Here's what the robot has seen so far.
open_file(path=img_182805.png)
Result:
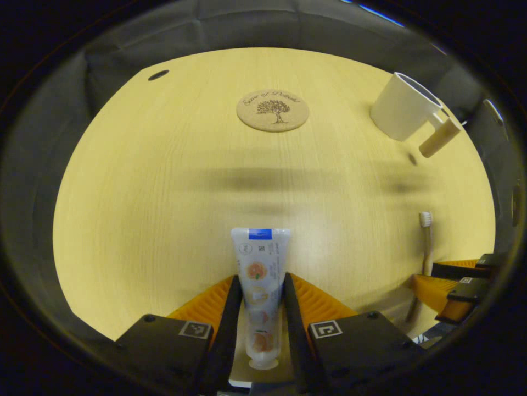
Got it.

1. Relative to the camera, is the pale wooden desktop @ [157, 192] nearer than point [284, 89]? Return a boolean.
true
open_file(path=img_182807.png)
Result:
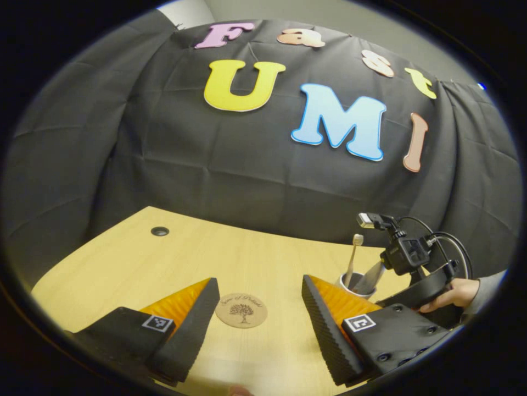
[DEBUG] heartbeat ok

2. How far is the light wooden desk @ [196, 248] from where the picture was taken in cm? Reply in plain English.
The light wooden desk @ [196, 248] sits 46.3 cm from the camera.
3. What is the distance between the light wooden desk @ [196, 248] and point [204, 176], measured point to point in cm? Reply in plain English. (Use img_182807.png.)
Going straight from the light wooden desk @ [196, 248] to point [204, 176] covers 38.6 cm.
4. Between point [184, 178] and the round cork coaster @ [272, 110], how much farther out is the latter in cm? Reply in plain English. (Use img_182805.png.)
The round cork coaster @ [272, 110] is farther from the camera than point [184, 178] by 4.2 cm.
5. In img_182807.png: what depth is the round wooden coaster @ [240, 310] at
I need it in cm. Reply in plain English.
The round wooden coaster @ [240, 310] is at a depth of 27.4 cm.
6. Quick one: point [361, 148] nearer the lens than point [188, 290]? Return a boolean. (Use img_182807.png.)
false
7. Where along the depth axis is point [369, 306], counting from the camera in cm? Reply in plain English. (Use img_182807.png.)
Seen from the camera, point [369, 306] lies at a depth of 7.6 cm.
